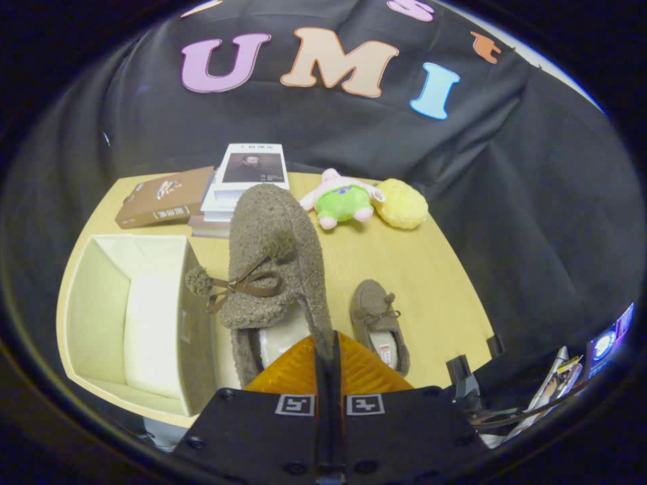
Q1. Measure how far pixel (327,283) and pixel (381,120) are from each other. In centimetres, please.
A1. 71.5

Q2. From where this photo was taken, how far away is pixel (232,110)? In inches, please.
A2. 24.1

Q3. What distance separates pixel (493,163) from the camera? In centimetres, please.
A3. 76.6

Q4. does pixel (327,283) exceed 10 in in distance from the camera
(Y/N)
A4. Y

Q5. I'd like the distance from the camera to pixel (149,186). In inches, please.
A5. 19.1

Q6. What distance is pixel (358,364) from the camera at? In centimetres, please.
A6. 9.7

